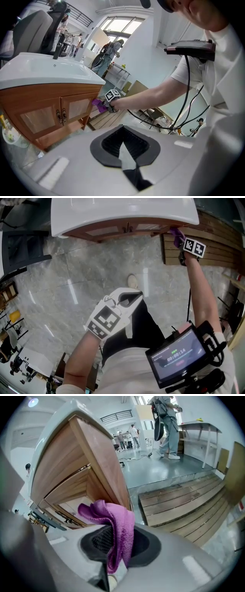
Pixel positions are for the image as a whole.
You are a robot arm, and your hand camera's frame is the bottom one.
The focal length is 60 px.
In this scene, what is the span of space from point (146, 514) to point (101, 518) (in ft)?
1.573

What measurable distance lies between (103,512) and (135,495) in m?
0.601

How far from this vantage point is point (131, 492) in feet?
2.102

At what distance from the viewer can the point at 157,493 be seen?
0.595 m

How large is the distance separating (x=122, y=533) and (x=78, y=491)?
0.413 feet

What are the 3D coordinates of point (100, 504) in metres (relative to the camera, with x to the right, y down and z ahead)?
(-0.039, 0.019, 0.101)

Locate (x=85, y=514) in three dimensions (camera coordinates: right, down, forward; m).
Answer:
(-0.071, 0.040, 0.100)

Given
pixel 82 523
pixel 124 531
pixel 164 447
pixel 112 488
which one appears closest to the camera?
pixel 124 531

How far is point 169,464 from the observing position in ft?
2.705

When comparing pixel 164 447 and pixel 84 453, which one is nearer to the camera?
pixel 84 453

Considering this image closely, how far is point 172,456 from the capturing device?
3.101 ft

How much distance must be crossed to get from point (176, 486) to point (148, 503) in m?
0.470

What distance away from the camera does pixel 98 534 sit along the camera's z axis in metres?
0.066

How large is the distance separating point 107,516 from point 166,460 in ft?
4.966

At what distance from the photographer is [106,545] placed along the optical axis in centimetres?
7.3

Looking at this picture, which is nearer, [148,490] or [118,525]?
[118,525]

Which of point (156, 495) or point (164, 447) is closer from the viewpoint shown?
point (156, 495)

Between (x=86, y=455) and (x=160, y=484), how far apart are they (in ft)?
2.349

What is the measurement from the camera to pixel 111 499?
0.411 ft

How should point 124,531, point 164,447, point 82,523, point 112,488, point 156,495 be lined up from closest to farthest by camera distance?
point 124,531
point 112,488
point 82,523
point 156,495
point 164,447

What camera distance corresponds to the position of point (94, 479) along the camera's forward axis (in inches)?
4.09

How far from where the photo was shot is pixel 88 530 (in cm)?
6.8

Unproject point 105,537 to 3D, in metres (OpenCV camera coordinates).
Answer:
(-0.026, 0.066, 0.077)
